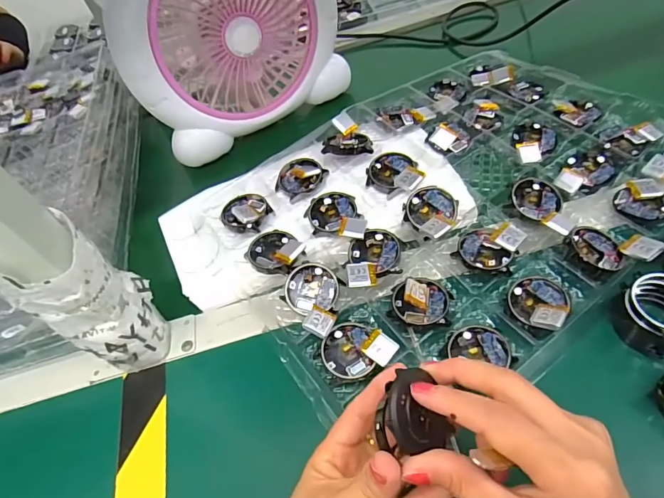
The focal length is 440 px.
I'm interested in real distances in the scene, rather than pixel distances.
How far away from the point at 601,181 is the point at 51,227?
0.45 meters

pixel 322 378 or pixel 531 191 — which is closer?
pixel 322 378

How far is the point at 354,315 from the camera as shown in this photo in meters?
0.36

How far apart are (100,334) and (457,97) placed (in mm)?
434

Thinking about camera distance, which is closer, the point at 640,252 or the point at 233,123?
the point at 640,252

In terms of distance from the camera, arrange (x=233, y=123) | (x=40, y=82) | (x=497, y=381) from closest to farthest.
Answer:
1. (x=497, y=381)
2. (x=233, y=123)
3. (x=40, y=82)

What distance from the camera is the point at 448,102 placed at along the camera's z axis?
0.49 metres

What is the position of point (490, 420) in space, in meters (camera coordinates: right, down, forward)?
(0.071, 0.077, 0.197)

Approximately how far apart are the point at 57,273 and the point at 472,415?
26.3 centimetres

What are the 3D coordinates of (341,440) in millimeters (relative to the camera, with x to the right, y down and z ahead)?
(5, 109, 251)

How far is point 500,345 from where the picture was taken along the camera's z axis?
32.9cm

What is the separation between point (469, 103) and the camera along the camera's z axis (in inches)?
19.21

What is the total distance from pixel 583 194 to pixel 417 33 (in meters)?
0.39

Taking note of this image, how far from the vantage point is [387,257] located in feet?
1.22

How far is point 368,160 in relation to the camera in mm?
434

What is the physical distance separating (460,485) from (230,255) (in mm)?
275

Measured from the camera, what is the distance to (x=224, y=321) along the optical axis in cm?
40.5

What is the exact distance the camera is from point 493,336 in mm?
334

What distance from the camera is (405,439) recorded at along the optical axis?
0.706 ft

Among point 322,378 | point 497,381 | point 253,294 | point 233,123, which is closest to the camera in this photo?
point 497,381

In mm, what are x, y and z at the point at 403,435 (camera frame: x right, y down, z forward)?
(35, 91, 215)

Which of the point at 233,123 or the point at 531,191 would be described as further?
the point at 233,123

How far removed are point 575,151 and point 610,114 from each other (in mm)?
76
